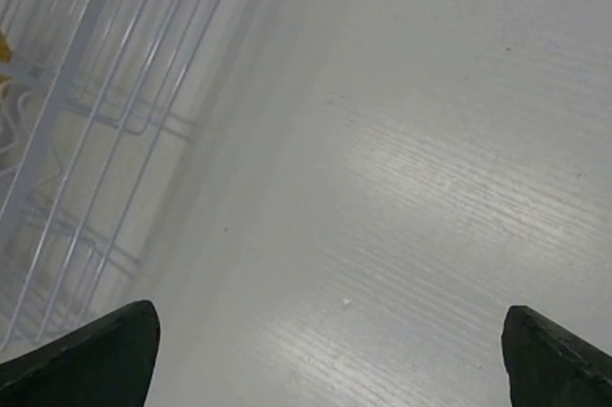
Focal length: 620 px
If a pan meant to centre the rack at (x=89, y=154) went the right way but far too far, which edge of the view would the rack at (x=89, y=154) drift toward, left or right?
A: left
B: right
B
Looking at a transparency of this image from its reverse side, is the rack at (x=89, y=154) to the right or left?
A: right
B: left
A
